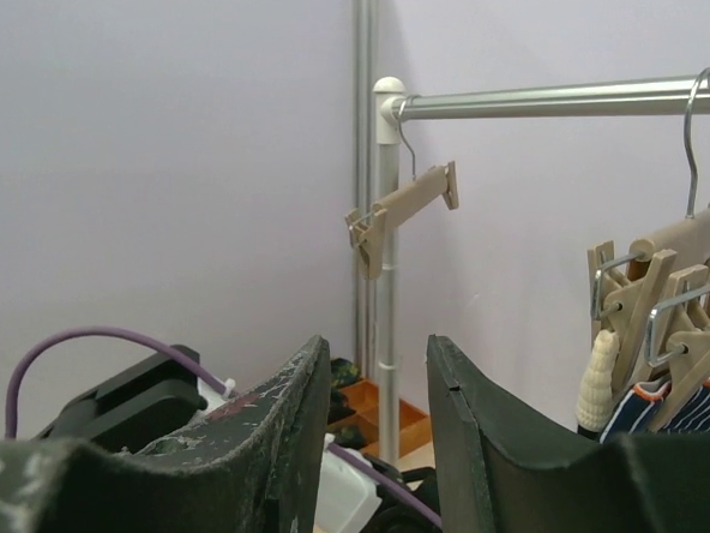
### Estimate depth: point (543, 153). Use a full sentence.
The distance from the camera to point (543, 153) comes out to 69.7 cm.

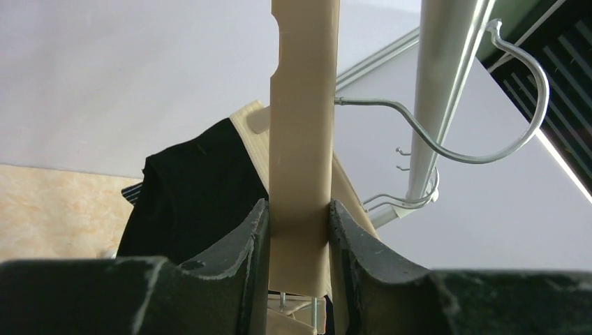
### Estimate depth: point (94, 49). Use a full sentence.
The distance from the camera to point (94, 49) comes out to 39.7 cm.

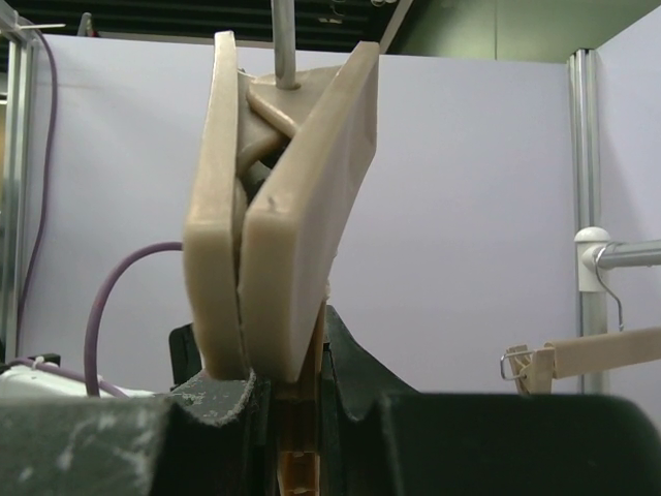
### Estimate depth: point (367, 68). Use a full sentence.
The distance from the camera to point (367, 68) comes out to 11.5 cm.

